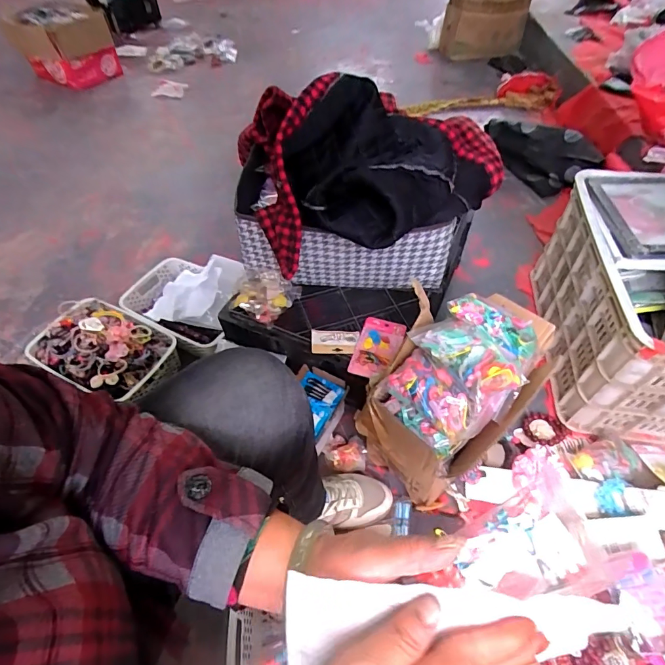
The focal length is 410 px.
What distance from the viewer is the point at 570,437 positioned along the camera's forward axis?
2.742ft

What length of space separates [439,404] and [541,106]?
1629mm

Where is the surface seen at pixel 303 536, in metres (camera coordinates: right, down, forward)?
(-0.021, 0.148, 0.294)

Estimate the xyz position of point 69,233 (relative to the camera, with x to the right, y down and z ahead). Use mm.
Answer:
(-896, -338, 1382)

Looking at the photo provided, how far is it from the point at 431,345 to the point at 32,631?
1.706 ft

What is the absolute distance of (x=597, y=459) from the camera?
30.04 inches

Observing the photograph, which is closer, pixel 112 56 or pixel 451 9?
pixel 451 9

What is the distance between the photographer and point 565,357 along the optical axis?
0.879 metres

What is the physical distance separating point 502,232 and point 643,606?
0.931 metres

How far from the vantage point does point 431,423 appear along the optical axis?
1.916 ft

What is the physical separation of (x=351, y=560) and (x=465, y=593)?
0.225 ft

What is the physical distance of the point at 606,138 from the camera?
1486 mm

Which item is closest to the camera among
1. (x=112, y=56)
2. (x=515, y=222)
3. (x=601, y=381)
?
(x=601, y=381)

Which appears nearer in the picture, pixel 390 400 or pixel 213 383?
pixel 213 383

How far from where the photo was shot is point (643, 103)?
1.045 metres

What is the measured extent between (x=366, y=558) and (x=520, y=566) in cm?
10.2

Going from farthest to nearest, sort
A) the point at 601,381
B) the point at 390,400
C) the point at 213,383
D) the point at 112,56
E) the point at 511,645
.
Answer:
the point at 112,56
the point at 601,381
the point at 390,400
the point at 213,383
the point at 511,645

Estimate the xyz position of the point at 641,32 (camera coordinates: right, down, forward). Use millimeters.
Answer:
(1067, -1036, 1402)

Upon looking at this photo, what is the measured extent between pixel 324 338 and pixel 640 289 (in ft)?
1.965

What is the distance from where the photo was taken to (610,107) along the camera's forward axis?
1.421 metres

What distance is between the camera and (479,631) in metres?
0.241

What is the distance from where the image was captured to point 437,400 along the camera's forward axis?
573 mm
